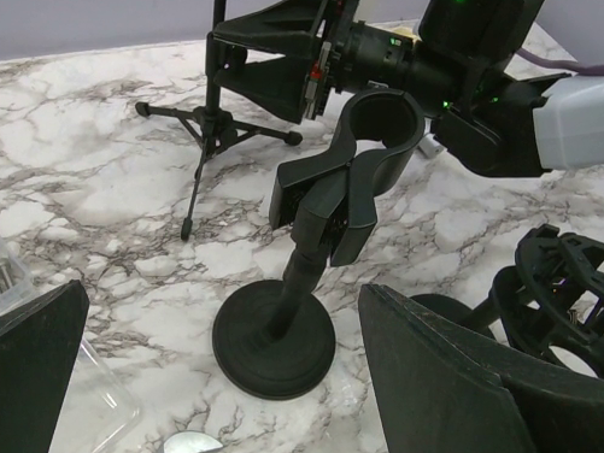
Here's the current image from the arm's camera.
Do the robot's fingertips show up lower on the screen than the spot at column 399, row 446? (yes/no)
No

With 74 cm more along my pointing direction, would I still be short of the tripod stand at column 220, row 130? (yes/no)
No

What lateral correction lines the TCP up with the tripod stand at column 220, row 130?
Left 2.0 cm

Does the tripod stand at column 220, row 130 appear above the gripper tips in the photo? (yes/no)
Yes

